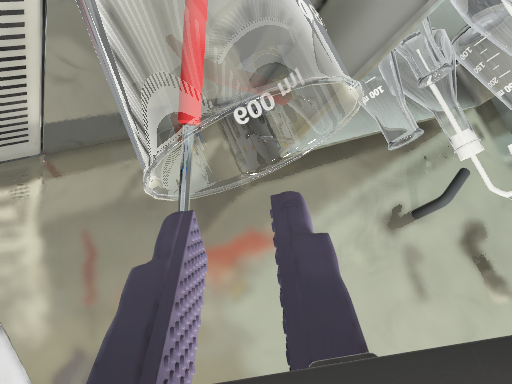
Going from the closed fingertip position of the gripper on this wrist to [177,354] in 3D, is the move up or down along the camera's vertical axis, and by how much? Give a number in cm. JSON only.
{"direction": "down", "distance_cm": 2.4}

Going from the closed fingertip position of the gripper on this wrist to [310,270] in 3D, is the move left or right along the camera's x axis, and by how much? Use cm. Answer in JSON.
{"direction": "right", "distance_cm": 1.8}

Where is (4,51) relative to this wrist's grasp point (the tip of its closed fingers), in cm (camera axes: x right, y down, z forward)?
(-13.6, -9.1, 10.7)

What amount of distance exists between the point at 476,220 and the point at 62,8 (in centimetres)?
51.5

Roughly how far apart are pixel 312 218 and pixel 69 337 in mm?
249

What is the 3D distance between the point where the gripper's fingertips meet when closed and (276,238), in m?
0.032

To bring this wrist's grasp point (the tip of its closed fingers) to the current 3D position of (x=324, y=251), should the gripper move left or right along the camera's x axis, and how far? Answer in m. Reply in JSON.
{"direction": "right", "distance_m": 0.022}

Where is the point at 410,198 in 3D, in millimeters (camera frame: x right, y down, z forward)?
(181, 8, 538)

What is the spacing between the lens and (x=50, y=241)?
1.185ft

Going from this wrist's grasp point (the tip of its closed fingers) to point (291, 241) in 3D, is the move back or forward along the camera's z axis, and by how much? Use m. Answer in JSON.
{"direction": "back", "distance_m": 0.035}

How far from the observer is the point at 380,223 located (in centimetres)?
50.5

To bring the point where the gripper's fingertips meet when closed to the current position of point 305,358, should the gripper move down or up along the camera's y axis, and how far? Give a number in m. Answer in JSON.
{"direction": "down", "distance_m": 0.018}

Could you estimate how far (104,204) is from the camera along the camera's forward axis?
1.279ft

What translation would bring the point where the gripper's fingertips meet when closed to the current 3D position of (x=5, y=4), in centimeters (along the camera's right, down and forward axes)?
(-11.9, -10.6, 7.7)

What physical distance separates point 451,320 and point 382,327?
0.093 m

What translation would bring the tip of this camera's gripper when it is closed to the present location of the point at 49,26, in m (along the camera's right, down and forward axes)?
(-0.108, -0.103, 0.101)

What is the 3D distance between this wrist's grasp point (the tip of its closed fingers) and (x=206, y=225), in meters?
0.272

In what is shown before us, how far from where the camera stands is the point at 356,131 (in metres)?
0.489

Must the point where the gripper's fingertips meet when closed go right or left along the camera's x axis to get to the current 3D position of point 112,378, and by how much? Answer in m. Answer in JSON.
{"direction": "left", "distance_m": 0.021}

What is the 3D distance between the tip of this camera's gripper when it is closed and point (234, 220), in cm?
28.3
